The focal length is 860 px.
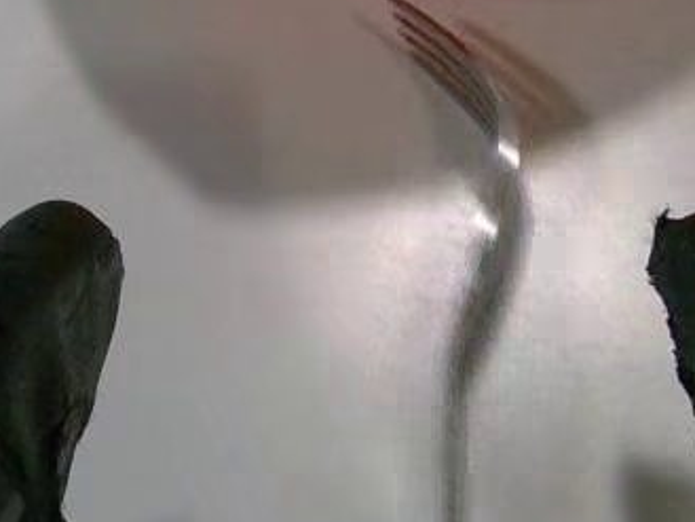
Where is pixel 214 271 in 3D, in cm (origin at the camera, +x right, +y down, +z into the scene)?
(-2.5, 0.2, 16.0)

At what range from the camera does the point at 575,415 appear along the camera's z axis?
0.139 metres

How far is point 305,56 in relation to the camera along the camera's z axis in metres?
0.178

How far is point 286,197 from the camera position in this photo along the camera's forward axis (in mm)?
164

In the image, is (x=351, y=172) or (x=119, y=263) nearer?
(x=119, y=263)

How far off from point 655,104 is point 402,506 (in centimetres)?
8.7

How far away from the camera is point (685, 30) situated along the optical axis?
16.7cm

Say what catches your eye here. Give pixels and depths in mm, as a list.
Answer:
- fork [501, 229]: 154 mm

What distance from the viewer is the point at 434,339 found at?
0.485ft

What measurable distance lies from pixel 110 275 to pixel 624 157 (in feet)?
0.332

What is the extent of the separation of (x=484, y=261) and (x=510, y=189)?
0.015m

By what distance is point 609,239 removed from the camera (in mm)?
151

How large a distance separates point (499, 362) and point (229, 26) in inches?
3.70

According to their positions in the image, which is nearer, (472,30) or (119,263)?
(119,263)

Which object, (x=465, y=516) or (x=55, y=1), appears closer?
(x=465, y=516)

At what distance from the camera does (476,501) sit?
0.136m

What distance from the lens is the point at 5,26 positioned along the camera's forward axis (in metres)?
0.194

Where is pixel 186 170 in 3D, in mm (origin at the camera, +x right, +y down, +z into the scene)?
(-32, -18, 171)
